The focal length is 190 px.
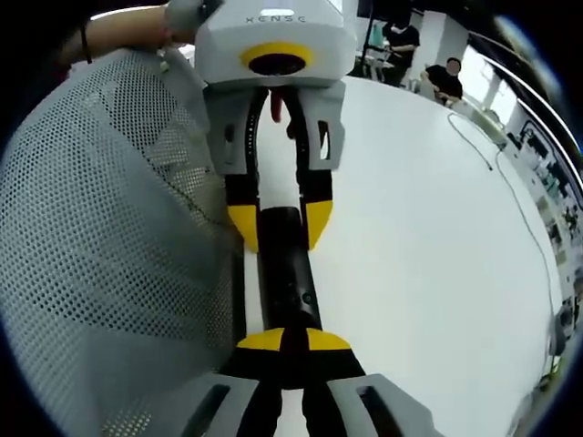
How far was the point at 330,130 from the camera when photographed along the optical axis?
0.378ft

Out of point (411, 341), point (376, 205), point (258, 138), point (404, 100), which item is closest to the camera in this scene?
point (411, 341)

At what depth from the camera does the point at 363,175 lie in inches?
8.84

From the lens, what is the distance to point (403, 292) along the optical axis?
0.154 metres

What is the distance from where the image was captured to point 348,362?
67 mm

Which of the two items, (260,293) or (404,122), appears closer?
(260,293)

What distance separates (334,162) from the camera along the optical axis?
5.05 inches

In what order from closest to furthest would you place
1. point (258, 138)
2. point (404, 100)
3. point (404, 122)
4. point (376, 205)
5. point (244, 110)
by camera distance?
point (244, 110) < point (376, 205) < point (258, 138) < point (404, 122) < point (404, 100)

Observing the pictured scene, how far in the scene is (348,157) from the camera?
0.785 feet

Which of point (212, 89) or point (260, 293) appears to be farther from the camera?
point (260, 293)

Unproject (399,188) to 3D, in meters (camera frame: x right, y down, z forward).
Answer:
(0.140, -0.062, 0.218)

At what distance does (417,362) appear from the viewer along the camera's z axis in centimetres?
12.0

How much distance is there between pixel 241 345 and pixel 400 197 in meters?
0.230

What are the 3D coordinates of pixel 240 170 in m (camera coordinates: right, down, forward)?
(-0.036, -0.045, 0.126)

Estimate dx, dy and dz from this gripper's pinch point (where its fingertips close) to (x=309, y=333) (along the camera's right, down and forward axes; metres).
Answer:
(-0.002, -0.001, -0.031)

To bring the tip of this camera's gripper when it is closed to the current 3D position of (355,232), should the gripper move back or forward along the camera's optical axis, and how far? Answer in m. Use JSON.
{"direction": "forward", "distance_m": 0.056}

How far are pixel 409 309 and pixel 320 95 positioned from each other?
0.190 metres

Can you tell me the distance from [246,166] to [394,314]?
0.173m

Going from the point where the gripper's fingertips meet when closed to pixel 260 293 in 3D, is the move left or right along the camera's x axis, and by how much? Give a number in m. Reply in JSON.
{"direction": "left", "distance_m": 0.037}

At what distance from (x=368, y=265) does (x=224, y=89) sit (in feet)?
0.591

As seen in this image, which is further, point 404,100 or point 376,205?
point 404,100

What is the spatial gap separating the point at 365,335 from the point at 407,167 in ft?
0.795

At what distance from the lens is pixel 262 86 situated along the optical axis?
0.307ft

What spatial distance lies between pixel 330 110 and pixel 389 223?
0.135m

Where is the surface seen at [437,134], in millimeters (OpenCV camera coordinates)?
(370, -258, 334)

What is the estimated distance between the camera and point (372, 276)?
0.532ft

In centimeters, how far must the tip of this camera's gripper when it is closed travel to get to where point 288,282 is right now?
3.1
